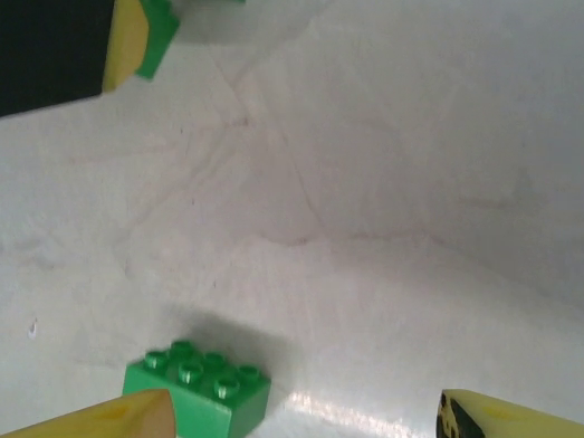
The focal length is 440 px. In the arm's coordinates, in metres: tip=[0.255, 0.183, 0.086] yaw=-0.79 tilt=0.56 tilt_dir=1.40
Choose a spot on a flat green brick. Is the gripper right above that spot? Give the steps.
Flat green brick: at (198, 397)
Going straight down, the gripper lands at: (374, 339)
Error right in the image ~ -0.057 m
Error up in the image ~ -0.018 m
Image right, in the arm's axes = (cos(yaw), sin(yaw)) = (cos(-0.79), sin(-0.79)) = (0.704, -0.710)
Image up, in the arm's axes = (-sin(yaw), cos(yaw)) = (0.710, 0.704)
Move = error right * image right + error up * image up = -0.057 * (0.704, -0.710) + (-0.018) * (0.710, 0.704) = (-0.053, 0.028) m
Target = tip + move = (0.255, 0.183) + (-0.053, 0.028) = (0.202, 0.211) m
Length of the move = sqrt((-0.053)**2 + 0.028**2) = 0.060 m
Lined up (within 0.02 m)? 0.060 >= 0.02, so no
